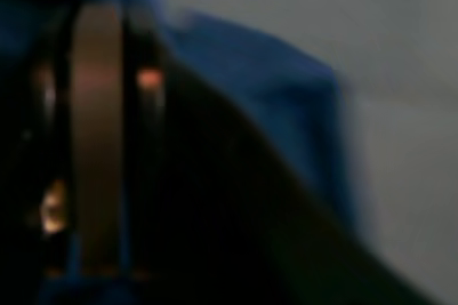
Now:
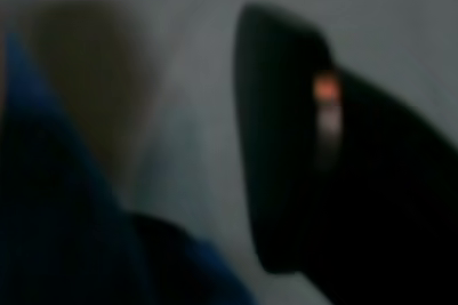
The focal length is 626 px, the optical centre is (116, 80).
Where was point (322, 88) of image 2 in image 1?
on the gripper
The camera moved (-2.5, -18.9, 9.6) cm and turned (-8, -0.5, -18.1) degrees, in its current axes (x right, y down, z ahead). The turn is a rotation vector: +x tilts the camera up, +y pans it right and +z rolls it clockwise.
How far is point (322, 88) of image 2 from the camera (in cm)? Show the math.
Match in image 1: it moves with the camera, so can't triangulate
Depth ≈ 8.0 cm
